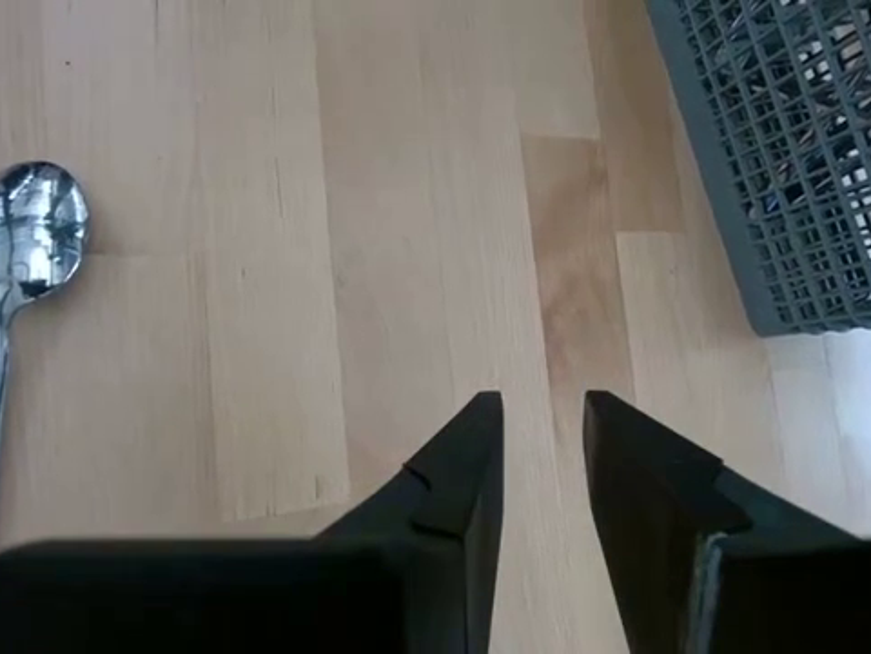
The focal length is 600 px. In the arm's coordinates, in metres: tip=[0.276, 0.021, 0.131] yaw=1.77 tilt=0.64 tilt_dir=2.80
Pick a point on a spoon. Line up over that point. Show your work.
Spoon: pixel (6, 311)
Where the gripper would land: (394, 431)
Error right in the image ≈ -0.131 m
Error up in the image ≈ 0.038 m
Image right, in the arm's axes = (cos(yaw), sin(yaw)) = (cos(1.77), sin(1.77)) = (-0.198, 0.980)
Image up, in the arm's axes = (-sin(yaw), cos(yaw)) = (-0.980, -0.198)
Move = error right × image right + error up × image up = -0.131 × (-0.198, 0.980) + 0.038 × (-0.980, -0.198) = (-0.011, -0.136) m
New position = tip + move = (0.276, 0.021) + (-0.011, -0.136) = (0.265, -0.115) m
Length of the move = √((-0.011)² + (-0.136)²) = 0.136 m
Lined up already (within 0.02 m)? 0.136 ≥ 0.02, so no
